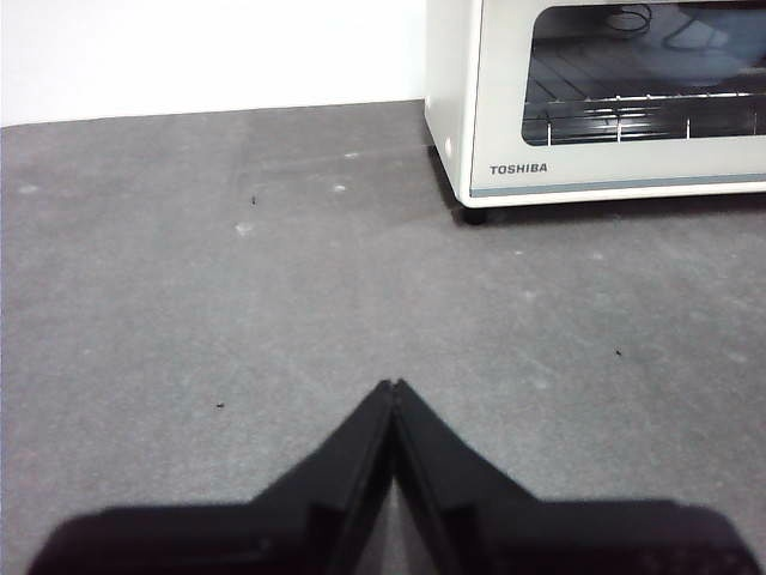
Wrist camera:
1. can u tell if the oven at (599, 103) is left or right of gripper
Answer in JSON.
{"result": "right"}
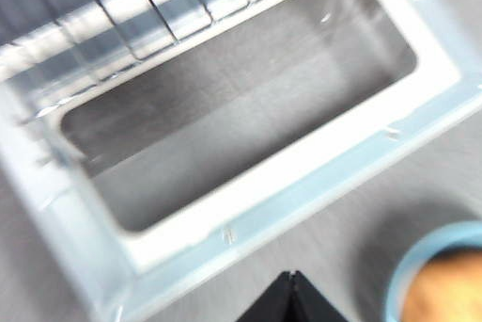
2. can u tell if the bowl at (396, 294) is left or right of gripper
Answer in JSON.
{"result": "right"}
